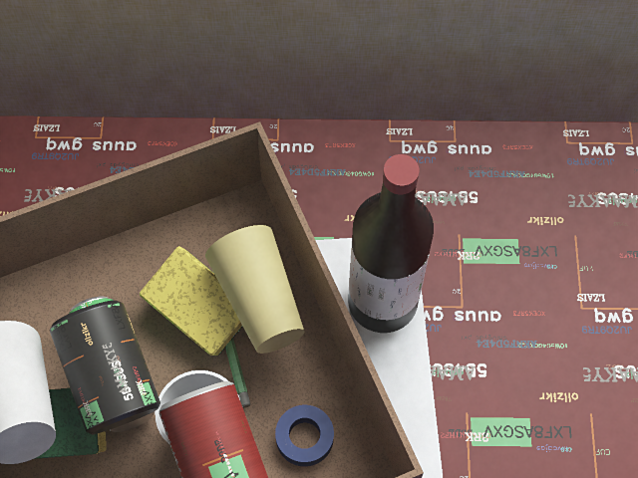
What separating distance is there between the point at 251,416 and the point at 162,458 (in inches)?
3.91

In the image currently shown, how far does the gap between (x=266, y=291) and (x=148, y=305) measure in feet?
0.574

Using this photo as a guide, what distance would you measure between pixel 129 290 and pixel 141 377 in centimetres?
19.6

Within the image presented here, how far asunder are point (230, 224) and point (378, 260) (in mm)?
268

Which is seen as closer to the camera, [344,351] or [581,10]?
[344,351]

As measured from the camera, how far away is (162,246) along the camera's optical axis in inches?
50.85

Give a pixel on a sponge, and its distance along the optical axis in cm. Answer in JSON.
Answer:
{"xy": [192, 301], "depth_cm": 121.1}

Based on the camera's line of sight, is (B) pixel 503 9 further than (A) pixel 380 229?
Yes

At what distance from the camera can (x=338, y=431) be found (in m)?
1.206

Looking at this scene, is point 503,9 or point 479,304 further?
point 503,9

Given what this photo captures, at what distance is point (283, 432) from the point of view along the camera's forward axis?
1186mm

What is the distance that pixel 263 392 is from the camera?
1.223 meters

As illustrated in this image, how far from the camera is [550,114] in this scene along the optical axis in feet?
5.271

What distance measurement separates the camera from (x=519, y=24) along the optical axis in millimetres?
1415

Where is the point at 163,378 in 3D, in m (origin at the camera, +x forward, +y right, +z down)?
(1.229, -0.162, 0.146)

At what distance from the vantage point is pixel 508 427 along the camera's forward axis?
121.2 centimetres

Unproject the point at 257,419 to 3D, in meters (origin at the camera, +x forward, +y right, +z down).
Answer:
(1.211, -0.063, 0.186)

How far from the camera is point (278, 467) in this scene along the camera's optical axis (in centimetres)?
119.1
